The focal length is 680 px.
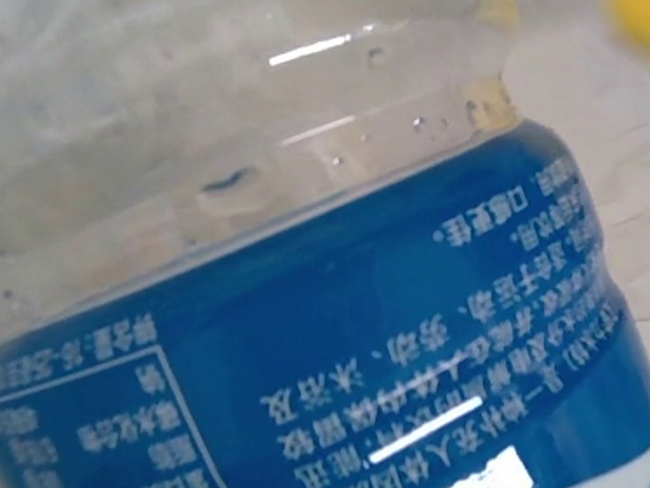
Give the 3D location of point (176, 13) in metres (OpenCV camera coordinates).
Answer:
(-0.034, -0.054, 0.168)

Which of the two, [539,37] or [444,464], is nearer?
[444,464]

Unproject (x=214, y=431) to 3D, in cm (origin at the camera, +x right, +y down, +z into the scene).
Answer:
(-0.9, 1.5, 5.4)

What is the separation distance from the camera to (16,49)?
0.151m

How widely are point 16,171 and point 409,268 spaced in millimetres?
113

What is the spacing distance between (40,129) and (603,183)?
15.5cm

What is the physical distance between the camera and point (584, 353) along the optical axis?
6.3 cm

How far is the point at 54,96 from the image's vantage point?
5.98 inches

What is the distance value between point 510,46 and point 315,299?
0.174m

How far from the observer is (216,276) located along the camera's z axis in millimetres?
57

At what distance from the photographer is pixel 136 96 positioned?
15.9cm

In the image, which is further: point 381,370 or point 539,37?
point 539,37

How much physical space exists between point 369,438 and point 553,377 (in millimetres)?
19

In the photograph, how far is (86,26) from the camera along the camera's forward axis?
0.519 ft

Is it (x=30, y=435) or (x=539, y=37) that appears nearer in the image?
(x=30, y=435)

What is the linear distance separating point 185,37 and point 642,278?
0.146 metres

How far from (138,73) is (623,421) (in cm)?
13.3

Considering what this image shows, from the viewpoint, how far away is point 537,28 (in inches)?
8.40

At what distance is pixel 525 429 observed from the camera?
58mm

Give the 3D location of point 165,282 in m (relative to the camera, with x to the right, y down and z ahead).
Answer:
(-0.013, 0.003, 0.057)

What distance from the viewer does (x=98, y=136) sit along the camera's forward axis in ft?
0.504
